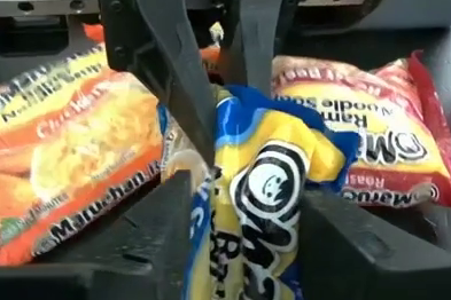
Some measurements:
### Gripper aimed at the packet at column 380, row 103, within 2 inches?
no

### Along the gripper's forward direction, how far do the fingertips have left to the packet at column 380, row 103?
4.1 inches along the approach axis.

